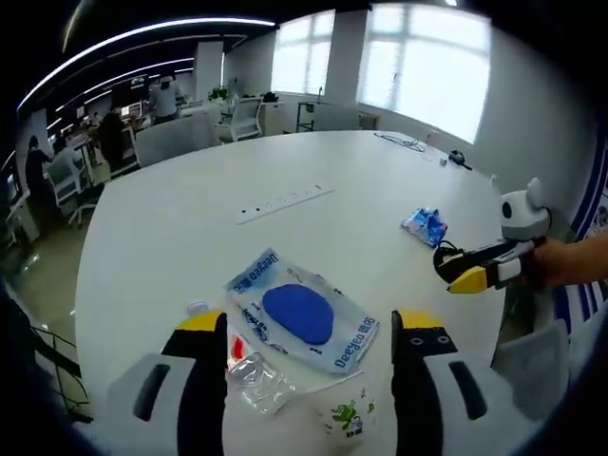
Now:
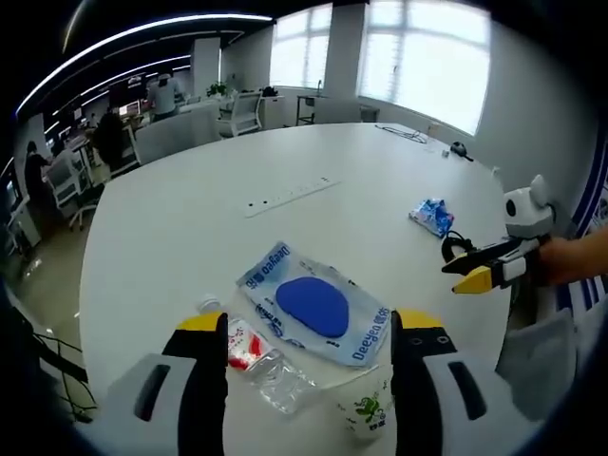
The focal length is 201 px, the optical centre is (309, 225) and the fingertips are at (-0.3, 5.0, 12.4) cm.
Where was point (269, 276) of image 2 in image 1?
[256, 282]
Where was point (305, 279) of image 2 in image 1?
[291, 286]
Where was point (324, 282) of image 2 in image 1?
[310, 290]
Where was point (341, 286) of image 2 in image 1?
[327, 294]
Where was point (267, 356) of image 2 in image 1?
[247, 359]
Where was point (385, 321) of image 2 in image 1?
[369, 330]
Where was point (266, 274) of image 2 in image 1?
[253, 280]
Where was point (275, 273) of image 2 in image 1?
[263, 279]
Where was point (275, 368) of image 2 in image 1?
[255, 371]
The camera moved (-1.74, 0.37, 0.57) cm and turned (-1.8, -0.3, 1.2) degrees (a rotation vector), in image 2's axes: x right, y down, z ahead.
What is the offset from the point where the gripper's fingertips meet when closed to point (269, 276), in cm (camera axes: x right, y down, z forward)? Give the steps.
Match in image 1: (256, 282)
Lens distortion: too large to triangulate
Estimated depth: about 28.7 cm
Right of the camera: about -6.0 cm
Down from the camera: about 7.6 cm
Offset = (right, down, depth) - fingertips = (-6.0, 7.6, 28.7) - (-0.3, 5.0, 12.4) = (-5.7, 2.6, 16.3) cm
Between the fingers? no
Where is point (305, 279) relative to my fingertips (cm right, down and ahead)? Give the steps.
Match in image 1: (291, 286)
Lens distortion: small
With the camera's turn undone = (291, 286) rotated by (1.8, 0.3, -1.2) degrees = (293, 279)
Parallax in x = 293 - 305 = -12 px
Pixels from centre = 293 - 309 = -16 px
Depth = (focal length * move right - pixels from centre * move ahead) / parallax = (201 * (-1.74) - (-16) * 0.57) / (-12) = (-349.74 - (-9.12)) / (-12) = -340.62 / (-12) = 28.4 cm
Right of the camera: about -0.6 cm
Down from the camera: about 7.8 cm
Offset = (right, down, depth) - fingertips = (-0.6, 7.8, 28.4) - (-0.3, 5.0, 12.4) = (-0.3, 2.8, 16.0) cm
Between the fingers? no
